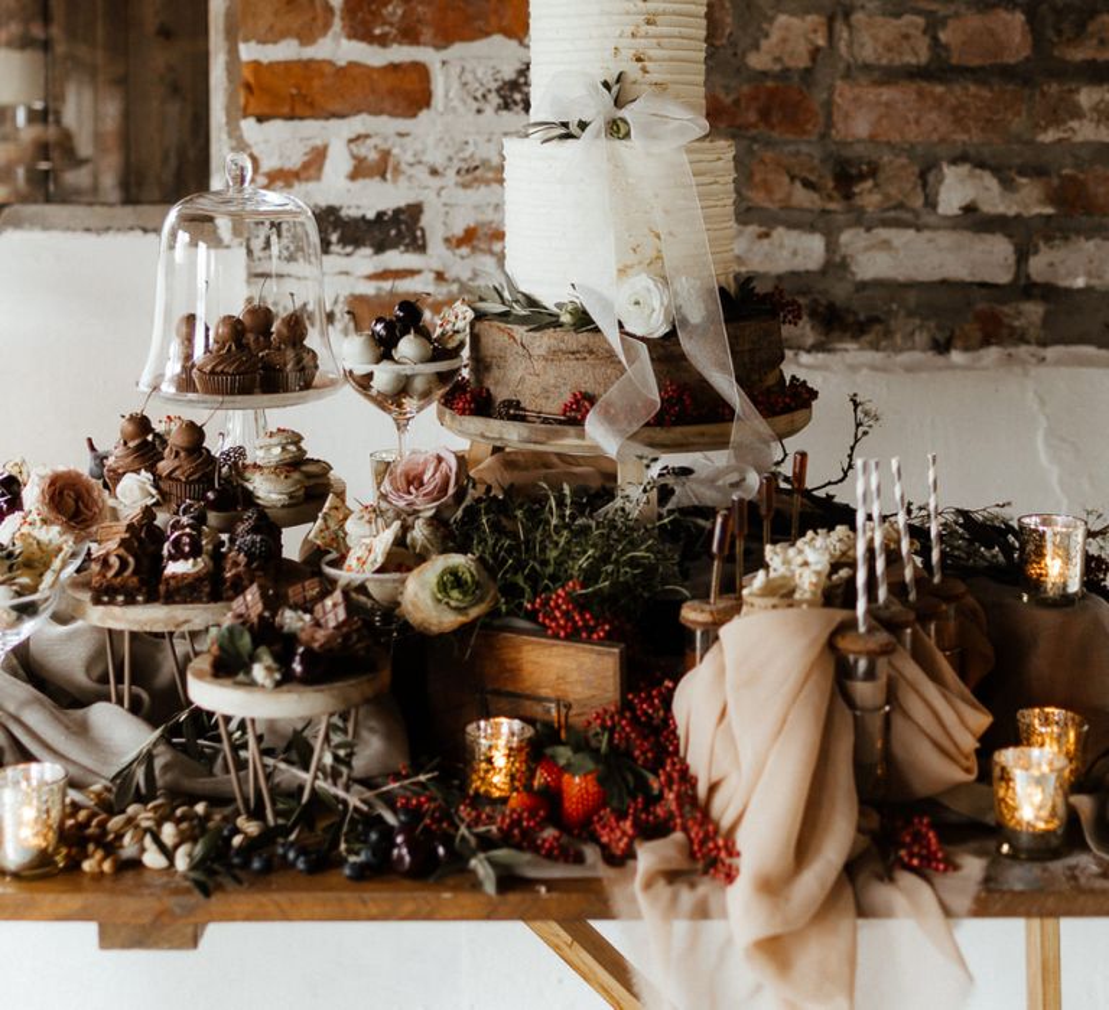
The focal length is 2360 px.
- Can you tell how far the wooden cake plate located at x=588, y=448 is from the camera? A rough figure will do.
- ~229 cm
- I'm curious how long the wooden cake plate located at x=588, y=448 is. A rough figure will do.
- ~35 cm
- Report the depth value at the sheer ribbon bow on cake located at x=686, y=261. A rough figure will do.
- ~234 cm
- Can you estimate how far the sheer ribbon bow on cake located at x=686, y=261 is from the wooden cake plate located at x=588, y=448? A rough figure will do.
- ~22 cm
